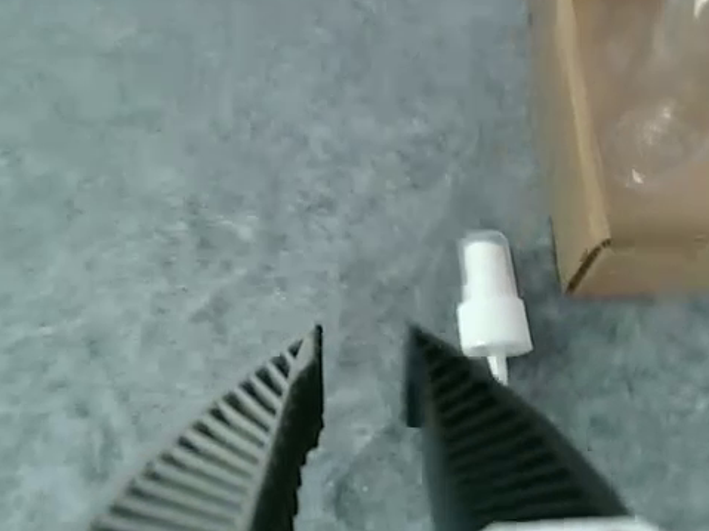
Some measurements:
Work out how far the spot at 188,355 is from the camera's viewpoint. 232mm
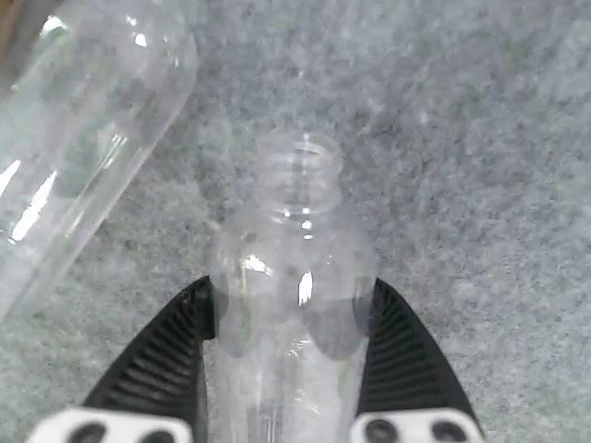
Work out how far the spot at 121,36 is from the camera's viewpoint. 125mm
